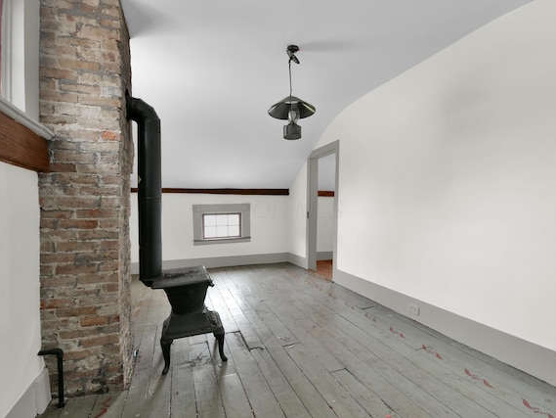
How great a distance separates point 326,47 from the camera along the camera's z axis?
2381mm

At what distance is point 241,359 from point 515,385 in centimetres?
192

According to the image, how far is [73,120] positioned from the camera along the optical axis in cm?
159

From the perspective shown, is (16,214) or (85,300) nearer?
(16,214)

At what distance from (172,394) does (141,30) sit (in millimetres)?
2678

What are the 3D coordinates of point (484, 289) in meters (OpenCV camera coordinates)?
(1.69, 0.66, 2.14)

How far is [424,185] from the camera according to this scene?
262 cm

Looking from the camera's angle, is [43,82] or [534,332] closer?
[43,82]

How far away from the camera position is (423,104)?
104 inches

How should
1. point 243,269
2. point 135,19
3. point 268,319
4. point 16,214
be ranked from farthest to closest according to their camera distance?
point 243,269
point 268,319
point 135,19
point 16,214

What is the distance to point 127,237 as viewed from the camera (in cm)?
199

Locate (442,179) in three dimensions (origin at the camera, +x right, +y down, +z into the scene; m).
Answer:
(1.54, -0.27, 2.45)

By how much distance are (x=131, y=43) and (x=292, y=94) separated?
1684mm

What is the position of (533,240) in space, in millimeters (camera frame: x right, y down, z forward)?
(1815, 223, 1849)

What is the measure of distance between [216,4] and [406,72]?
80.7 inches

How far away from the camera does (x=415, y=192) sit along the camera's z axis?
2.71 meters

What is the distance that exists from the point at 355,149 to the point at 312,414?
118 inches

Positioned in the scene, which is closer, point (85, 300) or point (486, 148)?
point (85, 300)

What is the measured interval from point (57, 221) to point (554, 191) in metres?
3.17

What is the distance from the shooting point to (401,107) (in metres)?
2.88

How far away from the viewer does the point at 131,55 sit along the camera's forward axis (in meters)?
2.40

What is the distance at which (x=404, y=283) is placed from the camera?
2.85 m

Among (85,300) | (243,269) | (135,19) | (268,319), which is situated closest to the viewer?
(85,300)
